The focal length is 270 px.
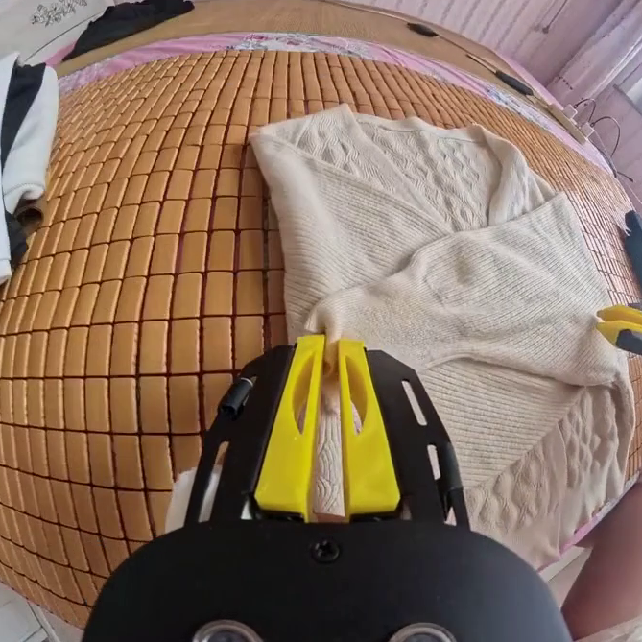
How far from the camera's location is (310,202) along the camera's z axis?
0.214 metres

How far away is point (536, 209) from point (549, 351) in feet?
0.702

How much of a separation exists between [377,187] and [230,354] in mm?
199

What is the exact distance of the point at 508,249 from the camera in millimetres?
243

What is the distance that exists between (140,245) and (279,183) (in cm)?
12.6

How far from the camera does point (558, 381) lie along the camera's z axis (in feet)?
0.658

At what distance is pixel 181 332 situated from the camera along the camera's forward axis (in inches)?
6.93

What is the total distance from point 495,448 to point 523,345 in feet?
0.315

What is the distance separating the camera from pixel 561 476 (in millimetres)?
168

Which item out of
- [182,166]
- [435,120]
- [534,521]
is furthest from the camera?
[435,120]

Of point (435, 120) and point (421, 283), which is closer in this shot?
point (421, 283)

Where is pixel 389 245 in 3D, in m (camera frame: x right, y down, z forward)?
(0.056, -0.064, 0.219)

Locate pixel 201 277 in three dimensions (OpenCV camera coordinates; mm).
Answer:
(-90, -33, 192)

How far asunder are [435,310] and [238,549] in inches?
7.70

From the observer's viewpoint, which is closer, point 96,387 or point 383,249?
point 96,387

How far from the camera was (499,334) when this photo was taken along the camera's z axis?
202 mm

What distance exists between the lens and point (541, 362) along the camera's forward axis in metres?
0.197

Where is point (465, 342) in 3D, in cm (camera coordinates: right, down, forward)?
(11.4, 1.6, 19.5)

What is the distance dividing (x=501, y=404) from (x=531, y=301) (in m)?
0.114

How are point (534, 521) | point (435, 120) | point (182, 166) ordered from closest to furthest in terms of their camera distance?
point (534, 521)
point (182, 166)
point (435, 120)

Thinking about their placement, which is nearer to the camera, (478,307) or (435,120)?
(478,307)

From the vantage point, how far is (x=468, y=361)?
7.55 inches

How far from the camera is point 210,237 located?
20.6 cm
